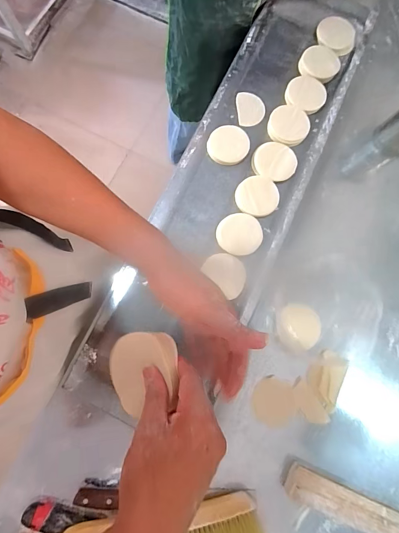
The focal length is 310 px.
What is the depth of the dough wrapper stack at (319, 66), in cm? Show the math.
Edge pixels: (301, 56), (339, 70)
Real size ≈ 9.5 cm
Size in the image = √((339 - 301)² + (70 - 56)²) = 40 px
Distance from the camera = focal length · real size / size in the image = 310 · 9.5 / 40 = 73.6 cm
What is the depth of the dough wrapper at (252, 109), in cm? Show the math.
Edge pixels: (249, 92), (249, 127)
Real size ≈ 7.9 cm
Size in the image = 127 - 92 = 35 px
Distance from the camera = focal length · real size / size in the image = 310 · 7.9 / 35 = 70.0 cm
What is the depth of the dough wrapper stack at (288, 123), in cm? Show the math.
Edge pixels: (267, 125), (310, 125)
Real size ≈ 9.5 cm
Size in the image = 310 - 267 = 43 px
Distance from the camera = focal length · real size / size in the image = 310 · 9.5 / 43 = 68.5 cm
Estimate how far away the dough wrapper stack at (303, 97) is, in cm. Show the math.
Edge pixels: (287, 84), (325, 103)
Real size ≈ 9.4 cm
Size in the image = √((325 - 287)² + (103 - 84)²) = 42 px
Distance from the camera = focal length · real size / size in the image = 310 · 9.4 / 42 = 69.4 cm
